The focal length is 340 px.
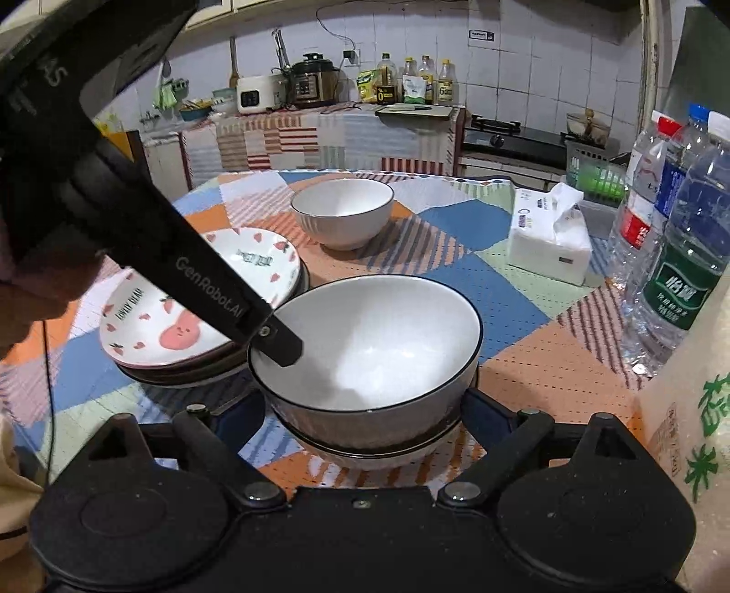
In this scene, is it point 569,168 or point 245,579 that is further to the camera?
point 569,168

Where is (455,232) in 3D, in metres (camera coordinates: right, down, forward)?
(0.121, -0.108, 0.417)

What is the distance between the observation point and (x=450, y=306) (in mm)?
159

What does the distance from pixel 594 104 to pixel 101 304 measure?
6.378 feet

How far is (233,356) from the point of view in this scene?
0.737ft

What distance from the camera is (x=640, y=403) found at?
7.49 inches

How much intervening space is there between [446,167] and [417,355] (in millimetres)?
1259

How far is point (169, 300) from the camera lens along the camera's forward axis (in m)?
0.307

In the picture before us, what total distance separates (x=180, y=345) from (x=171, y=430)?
203 millimetres

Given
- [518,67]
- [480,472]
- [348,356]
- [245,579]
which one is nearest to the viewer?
[245,579]

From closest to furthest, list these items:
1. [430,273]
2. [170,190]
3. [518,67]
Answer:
[430,273]
[518,67]
[170,190]

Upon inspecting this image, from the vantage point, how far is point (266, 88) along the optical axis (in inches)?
53.68

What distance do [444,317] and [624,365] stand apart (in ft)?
0.710

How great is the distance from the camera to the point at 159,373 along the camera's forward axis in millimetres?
210

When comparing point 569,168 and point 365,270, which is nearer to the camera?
point 365,270

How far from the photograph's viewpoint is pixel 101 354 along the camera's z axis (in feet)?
0.934

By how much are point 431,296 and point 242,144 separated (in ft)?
5.206

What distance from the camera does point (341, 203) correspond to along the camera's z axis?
429mm

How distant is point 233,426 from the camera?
10.4cm

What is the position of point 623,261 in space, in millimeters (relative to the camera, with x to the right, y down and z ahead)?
(300, -64, 301)

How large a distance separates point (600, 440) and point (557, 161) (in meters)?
1.399

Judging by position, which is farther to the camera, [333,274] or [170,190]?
[170,190]

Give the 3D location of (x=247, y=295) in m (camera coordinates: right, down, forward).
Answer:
(-0.039, -0.007, 0.114)
